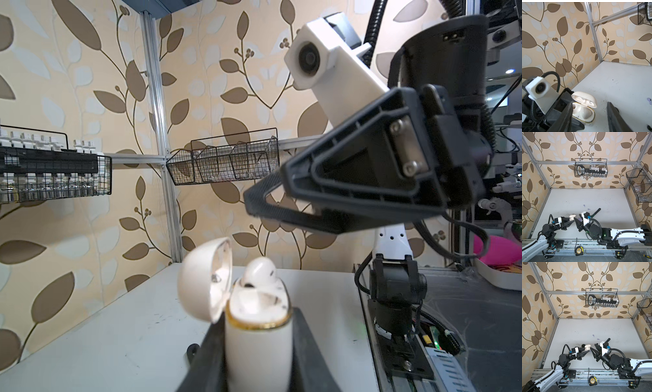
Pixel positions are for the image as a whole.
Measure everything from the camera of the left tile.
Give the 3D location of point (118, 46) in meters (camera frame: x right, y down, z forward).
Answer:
(-0.503, -0.493, 0.767)

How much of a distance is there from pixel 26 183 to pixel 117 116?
1.404 feet

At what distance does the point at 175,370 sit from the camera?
0.407 m

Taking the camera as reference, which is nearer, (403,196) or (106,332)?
(403,196)

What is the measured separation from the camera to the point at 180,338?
1.577 ft

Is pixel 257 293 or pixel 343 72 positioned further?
pixel 343 72

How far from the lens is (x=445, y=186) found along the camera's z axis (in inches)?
4.61

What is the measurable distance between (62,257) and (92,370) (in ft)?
0.972

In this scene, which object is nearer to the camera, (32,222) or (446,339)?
(446,339)

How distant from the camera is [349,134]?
0.112 metres

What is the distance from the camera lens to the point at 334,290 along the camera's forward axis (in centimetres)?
60.7

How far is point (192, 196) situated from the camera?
92.9cm

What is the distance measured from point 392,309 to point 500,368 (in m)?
0.166

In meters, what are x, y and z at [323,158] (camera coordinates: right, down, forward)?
(0.030, -0.017, 0.106)

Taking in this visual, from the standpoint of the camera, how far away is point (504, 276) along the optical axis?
534 millimetres

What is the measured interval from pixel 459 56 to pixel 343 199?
0.156 meters

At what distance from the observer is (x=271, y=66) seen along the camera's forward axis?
76.0 cm
